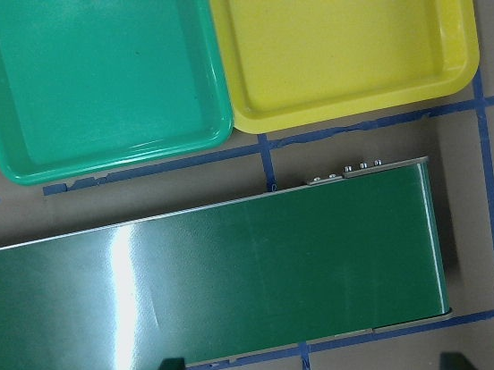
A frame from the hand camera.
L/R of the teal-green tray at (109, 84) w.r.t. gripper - Left
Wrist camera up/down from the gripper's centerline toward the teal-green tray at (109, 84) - Up
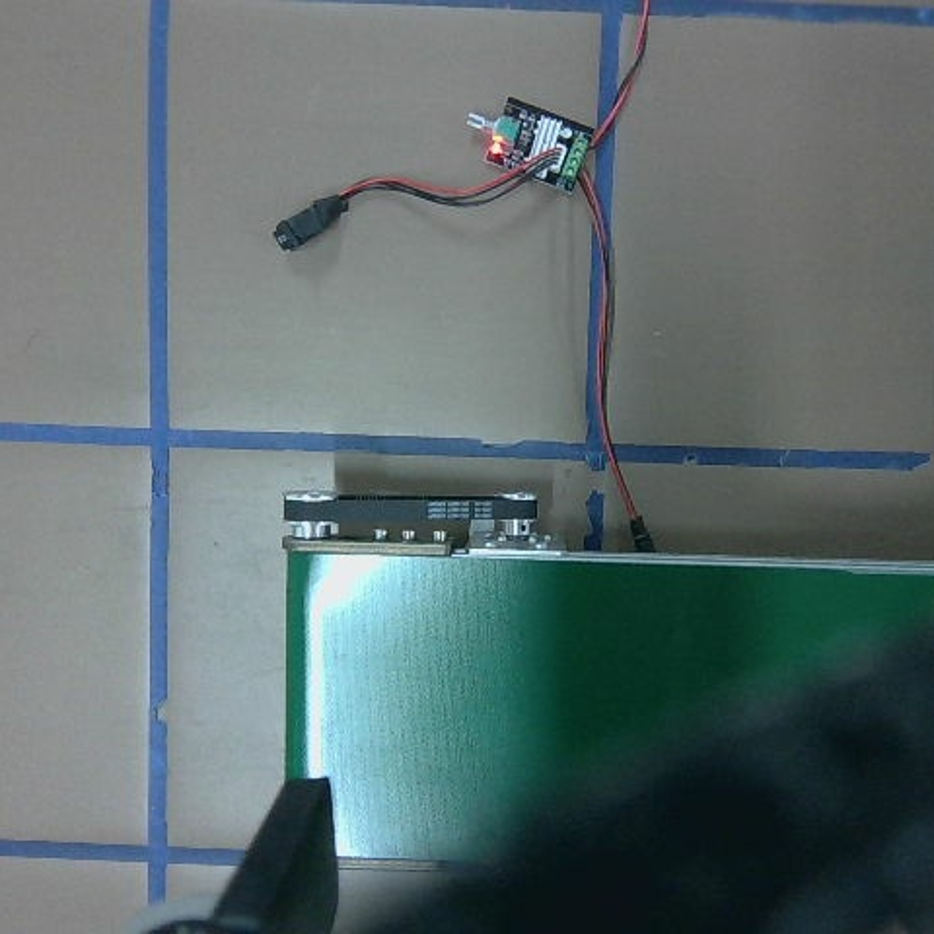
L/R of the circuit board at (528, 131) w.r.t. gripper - Left
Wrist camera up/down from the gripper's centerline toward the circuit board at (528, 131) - Up
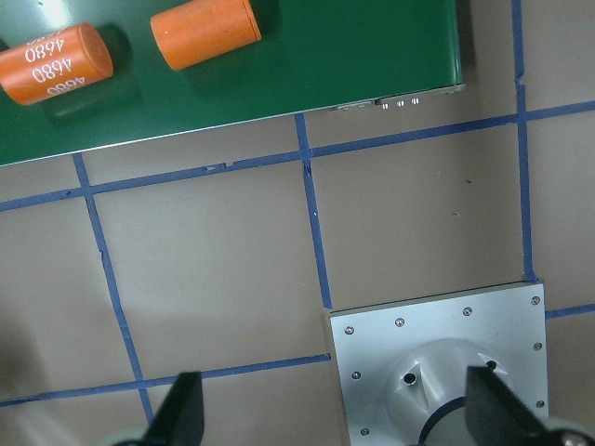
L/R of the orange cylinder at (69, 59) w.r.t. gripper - Left
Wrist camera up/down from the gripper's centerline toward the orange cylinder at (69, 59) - Up
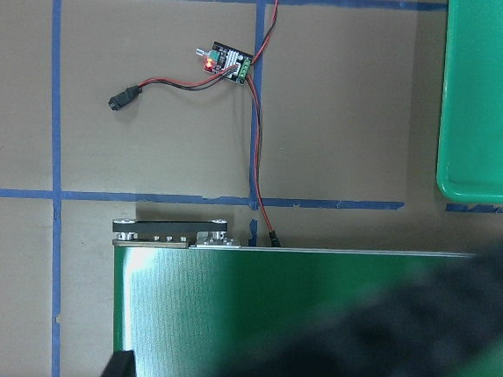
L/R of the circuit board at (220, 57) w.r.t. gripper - Left
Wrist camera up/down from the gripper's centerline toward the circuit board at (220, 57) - Up
